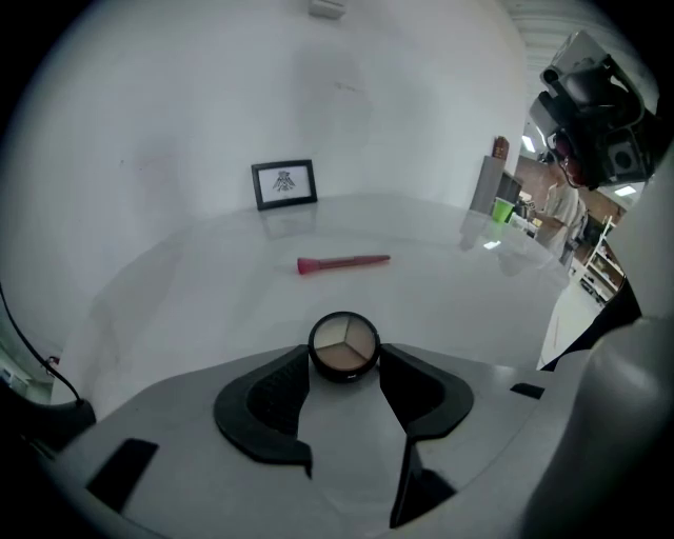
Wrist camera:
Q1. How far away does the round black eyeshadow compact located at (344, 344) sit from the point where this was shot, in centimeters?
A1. 9.7 cm

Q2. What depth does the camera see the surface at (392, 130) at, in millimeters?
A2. 400 mm

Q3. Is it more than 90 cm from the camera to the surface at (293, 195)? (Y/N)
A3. N

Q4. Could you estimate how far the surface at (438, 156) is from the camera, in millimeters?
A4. 526 mm

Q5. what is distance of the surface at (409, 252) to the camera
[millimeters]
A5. 226 mm

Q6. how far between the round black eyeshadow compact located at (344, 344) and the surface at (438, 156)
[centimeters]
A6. 78.5 cm

